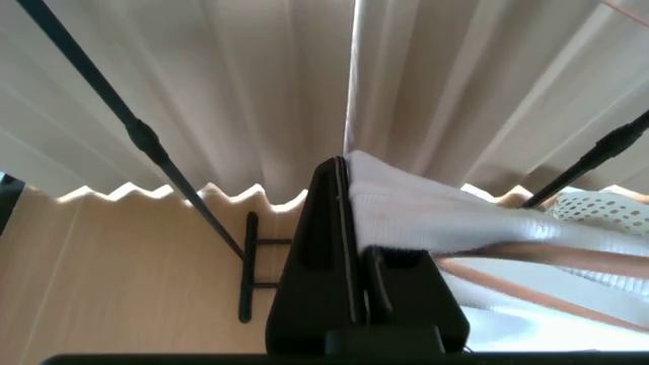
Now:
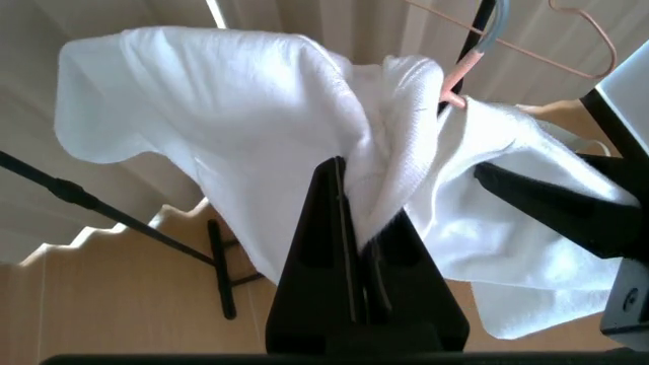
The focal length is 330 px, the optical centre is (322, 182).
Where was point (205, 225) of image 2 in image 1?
[245, 216]
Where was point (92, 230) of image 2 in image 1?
[133, 188]
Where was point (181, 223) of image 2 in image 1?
[222, 206]
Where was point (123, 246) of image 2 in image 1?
[157, 213]
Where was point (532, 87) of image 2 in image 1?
[646, 168]
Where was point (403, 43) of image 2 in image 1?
[539, 77]
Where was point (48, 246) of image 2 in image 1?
[87, 190]
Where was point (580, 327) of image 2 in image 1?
out of view
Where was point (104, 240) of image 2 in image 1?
[141, 202]
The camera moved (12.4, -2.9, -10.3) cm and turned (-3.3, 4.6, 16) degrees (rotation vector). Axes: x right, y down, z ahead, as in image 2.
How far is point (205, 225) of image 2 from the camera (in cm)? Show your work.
Same point in image 1: (245, 216)
Lens distortion: small
With the camera's turn undone = (245, 216) rotated by (3.3, -4.6, -16) degrees = (227, 222)
Disparity in x = 227 - 205 = 22 px
Pixels from centre = 227 - 322 = -95 px
Depth = (focal length * move right - pixels from centre * move ahead) / disparity = (330 * 12.4 - (-95) * (-10.3)) / 22 = (4092 - 978.5) / 22 = 3113.5 / 22 = 141.5 cm
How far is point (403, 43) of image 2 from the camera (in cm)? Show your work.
Same point in image 1: (539, 77)
Lens distortion: small
With the camera's turn undone = (539, 77) rotated by (3.3, -4.6, -16) degrees = (470, 9)
Disparity in x = 470 - 403 = 67 px
Pixels from centre = 470 - 322 = 148 px
Depth = (focal length * move right - pixels from centre * move ahead) / disparity = (330 * 12.4 - 148 * (-10.3)) / 67 = (4092 - (-1524.4)) / 67 = 5616.4 / 67 = 83.8 cm
